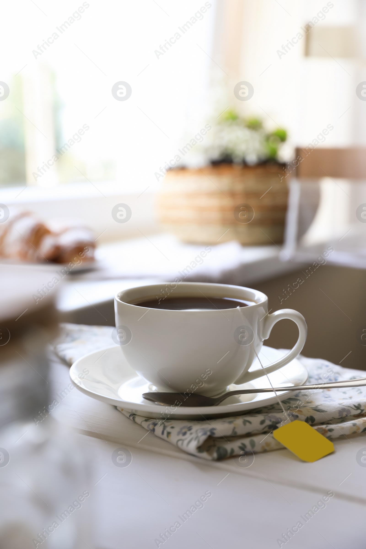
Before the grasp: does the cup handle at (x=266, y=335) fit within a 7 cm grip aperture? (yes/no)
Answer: yes
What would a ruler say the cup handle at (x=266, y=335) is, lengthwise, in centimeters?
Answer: around 6 cm
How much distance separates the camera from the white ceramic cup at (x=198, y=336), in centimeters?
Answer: around 46 cm
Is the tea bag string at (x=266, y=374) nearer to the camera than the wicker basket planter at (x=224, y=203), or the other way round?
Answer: the tea bag string
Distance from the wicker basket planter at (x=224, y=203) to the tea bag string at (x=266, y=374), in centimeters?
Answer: around 73 cm
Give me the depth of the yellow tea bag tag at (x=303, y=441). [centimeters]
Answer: around 44 cm
